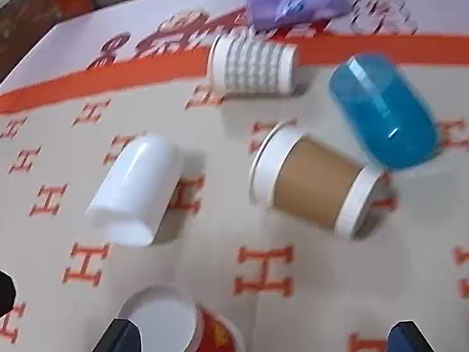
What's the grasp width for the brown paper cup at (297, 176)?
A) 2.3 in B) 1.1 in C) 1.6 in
A) 2.3 in
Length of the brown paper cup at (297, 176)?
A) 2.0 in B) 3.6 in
B) 3.6 in
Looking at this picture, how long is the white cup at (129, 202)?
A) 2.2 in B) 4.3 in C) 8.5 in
B) 4.3 in
